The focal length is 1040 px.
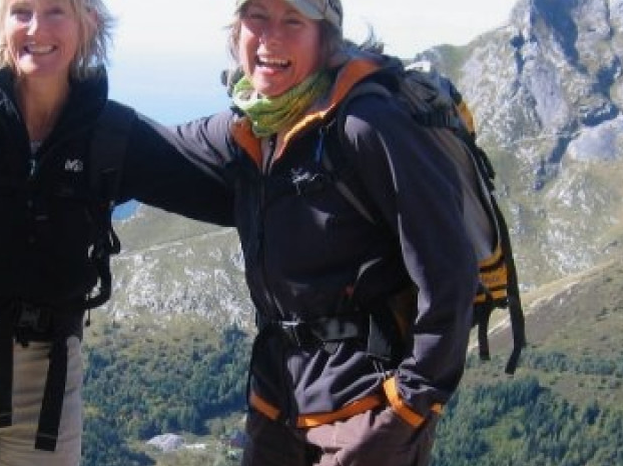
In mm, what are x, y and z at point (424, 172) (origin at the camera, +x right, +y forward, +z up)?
(467, 4434, 251)

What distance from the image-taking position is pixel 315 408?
4657 mm

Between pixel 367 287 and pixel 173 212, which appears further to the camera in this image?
pixel 173 212

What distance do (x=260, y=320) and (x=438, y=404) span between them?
3.44ft

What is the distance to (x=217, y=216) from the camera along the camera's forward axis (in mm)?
5639

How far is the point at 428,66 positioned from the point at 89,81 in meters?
1.63

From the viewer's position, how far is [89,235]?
16.3 ft

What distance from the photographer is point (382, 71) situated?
4713mm

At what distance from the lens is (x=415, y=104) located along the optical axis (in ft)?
15.3

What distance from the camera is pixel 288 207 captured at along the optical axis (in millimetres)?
4727

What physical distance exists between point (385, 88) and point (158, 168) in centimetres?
136

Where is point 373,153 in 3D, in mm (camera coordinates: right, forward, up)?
(258, 4482, 335)

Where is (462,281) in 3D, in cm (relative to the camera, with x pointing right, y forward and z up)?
(63, 444, -21)

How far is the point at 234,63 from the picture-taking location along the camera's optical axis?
5.27 meters

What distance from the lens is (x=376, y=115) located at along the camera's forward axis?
449 centimetres

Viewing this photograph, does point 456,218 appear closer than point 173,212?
Yes

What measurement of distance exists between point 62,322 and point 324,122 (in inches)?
62.4

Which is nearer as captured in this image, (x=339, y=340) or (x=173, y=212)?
(x=339, y=340)

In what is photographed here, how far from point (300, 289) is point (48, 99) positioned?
1551 mm

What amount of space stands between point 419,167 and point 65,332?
1885 mm

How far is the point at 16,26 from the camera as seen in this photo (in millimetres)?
4816
